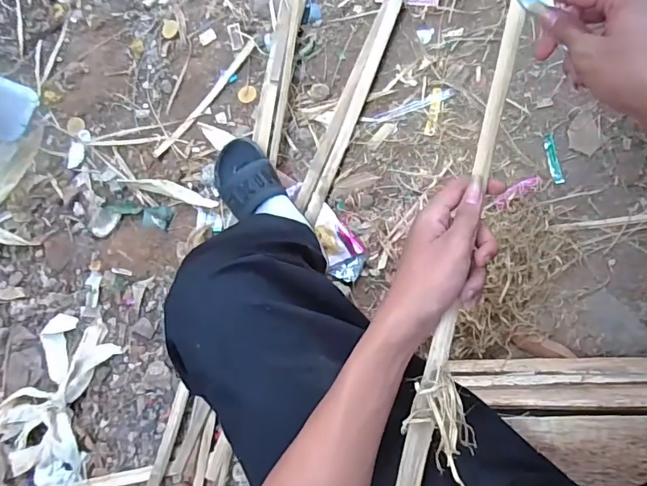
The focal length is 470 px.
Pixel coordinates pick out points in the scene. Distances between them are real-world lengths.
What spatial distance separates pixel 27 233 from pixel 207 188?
398 mm

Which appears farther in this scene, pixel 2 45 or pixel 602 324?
pixel 2 45

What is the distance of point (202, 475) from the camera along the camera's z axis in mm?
878

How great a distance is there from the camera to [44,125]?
1023 millimetres

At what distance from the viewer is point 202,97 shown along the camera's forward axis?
96.4 centimetres

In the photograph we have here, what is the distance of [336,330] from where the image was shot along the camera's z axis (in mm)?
414

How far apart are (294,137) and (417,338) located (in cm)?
64.1

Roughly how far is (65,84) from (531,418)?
106.3 centimetres

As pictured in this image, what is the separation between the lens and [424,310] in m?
0.344

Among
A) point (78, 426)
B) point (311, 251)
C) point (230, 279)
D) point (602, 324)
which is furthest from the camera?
point (78, 426)

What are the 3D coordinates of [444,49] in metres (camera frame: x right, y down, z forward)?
(0.231, -0.367, 0.873)

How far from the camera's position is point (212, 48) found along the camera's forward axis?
97.2 centimetres

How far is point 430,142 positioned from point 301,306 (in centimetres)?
55.7

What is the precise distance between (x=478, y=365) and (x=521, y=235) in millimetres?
242

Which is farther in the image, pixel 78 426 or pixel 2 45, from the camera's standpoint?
pixel 2 45

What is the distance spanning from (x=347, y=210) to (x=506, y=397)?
0.452 meters

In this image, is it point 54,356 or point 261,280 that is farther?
point 54,356

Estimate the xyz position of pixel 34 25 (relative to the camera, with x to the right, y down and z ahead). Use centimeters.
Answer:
(-61.6, -46.7, 105.6)

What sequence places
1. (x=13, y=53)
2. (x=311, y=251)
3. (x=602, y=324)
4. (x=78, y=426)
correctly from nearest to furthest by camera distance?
(x=311, y=251), (x=602, y=324), (x=78, y=426), (x=13, y=53)

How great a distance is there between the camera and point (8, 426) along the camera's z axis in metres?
0.949

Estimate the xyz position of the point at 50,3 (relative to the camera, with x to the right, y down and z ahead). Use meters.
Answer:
(-0.581, -0.512, 1.050)

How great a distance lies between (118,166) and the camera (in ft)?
3.221

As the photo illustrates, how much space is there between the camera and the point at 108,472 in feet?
3.027
